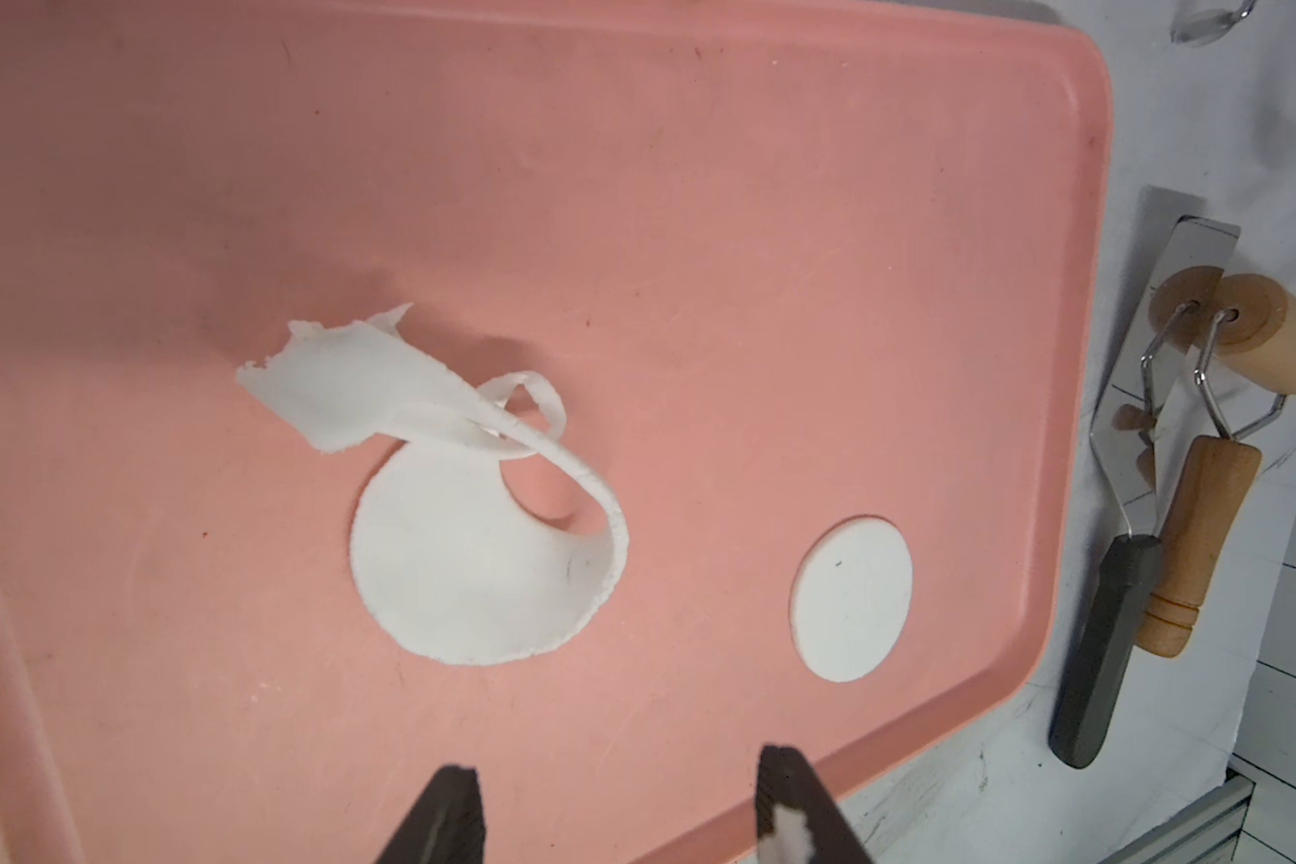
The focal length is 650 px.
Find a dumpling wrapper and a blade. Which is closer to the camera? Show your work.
Dumpling wrapper: pixel (483, 587), depth ~ 18.3 cm
Blade: pixel (1199, 249), depth ~ 30.8 cm
Depths: 18.3 < 30.8
Closer: dumpling wrapper
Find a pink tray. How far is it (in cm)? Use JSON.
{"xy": [102, 143], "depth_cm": 13.1}
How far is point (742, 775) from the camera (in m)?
0.255
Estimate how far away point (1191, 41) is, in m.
0.291
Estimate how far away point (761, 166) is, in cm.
20.5
